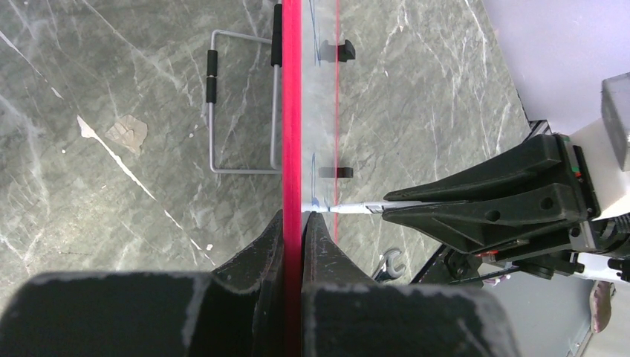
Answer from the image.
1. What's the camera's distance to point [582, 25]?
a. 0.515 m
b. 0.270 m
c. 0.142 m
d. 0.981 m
a
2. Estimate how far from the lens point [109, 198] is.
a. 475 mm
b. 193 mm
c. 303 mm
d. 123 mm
c
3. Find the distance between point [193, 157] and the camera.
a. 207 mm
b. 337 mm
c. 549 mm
b
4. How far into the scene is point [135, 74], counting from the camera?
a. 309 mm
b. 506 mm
a
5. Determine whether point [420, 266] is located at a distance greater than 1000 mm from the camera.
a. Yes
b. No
b
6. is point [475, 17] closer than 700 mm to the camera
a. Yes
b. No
a
